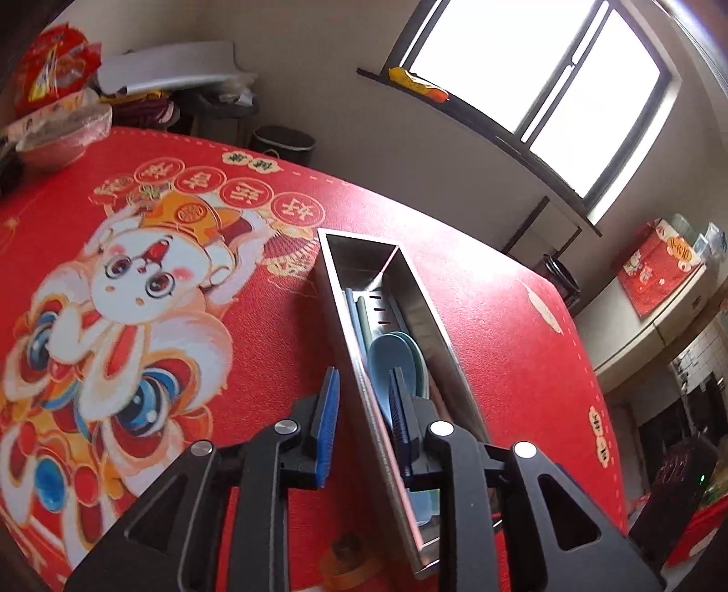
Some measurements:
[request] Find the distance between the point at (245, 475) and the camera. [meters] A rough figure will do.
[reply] Approximately 0.06 m
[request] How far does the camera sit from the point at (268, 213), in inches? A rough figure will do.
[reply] Approximately 12 in
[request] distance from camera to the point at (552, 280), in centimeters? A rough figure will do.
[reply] Approximately 105 cm
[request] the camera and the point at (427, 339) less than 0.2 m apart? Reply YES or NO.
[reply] NO
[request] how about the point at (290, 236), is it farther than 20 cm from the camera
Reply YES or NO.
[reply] YES
